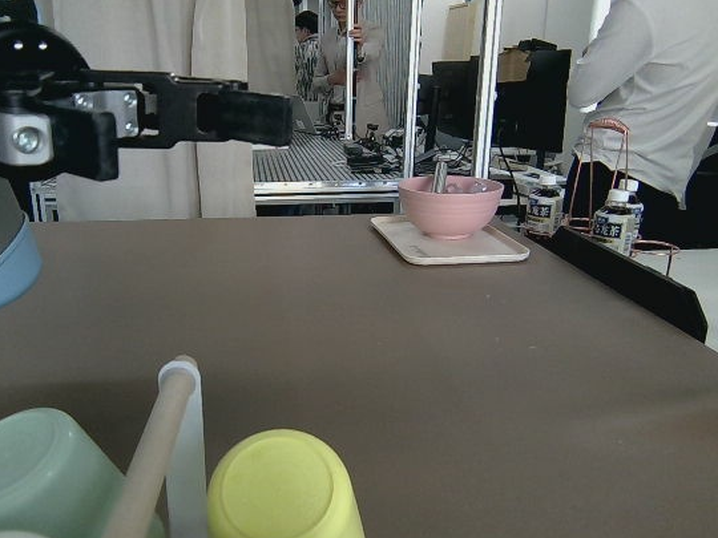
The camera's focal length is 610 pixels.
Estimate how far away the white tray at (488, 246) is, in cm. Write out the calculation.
Actual size ~ 26.0 cm
Edge pixels: (384, 237), (528, 252)
Size in pixels = sqrt((528 - 384)**2 + (252 - 237)**2) = 145 px
Depth = focal length * actual size / size in pixels = 610 * 26.0 / 145 = 109.4 cm
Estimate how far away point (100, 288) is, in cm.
92.3
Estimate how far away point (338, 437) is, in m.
0.546
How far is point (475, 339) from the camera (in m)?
0.740
